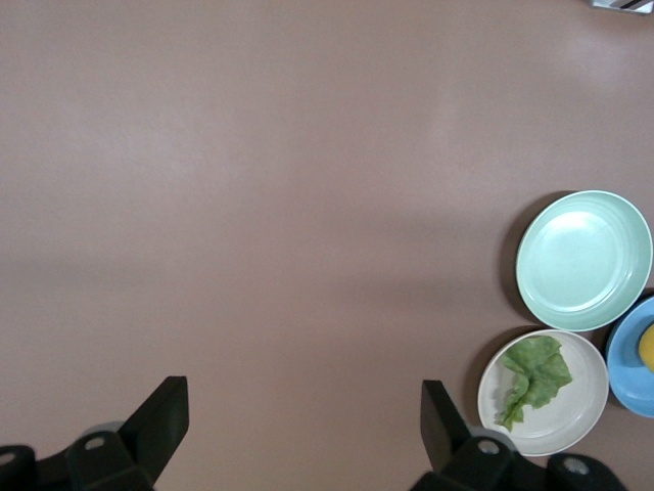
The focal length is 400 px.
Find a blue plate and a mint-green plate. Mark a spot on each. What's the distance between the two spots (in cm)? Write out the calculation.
Blue plate: at (629, 377), depth: about 59.3 cm
Mint-green plate: at (585, 251), depth: about 54.9 cm
Gap across the image: about 21.4 cm
Depth gap = 59.3 - 54.9 = 4.4 cm
Distance = sqrt(gap across the image^2 + depth gap^2) = sqrt(21.4^2 + 4.4^2) = 21.8 cm
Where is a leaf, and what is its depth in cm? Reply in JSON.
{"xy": [536, 362], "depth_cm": 57.1}
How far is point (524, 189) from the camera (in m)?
0.539
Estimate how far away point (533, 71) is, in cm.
51.5
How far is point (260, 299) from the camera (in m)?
0.533
